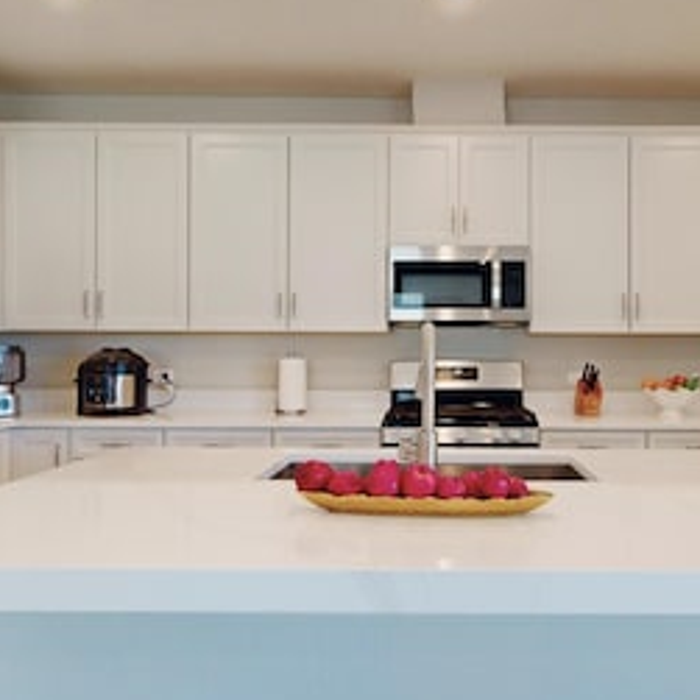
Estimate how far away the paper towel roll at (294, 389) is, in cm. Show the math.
Edge pixels: (293, 356), (291, 416)
True size ≈ 31.1 cm
Apparent size = √((293 − 291)² + (416 − 356)²) = 60 px
Focal length ≈ 760 px
Depth = focal length × true size / apparent size = 760 × 31.1 / 60 = 393.9 cm
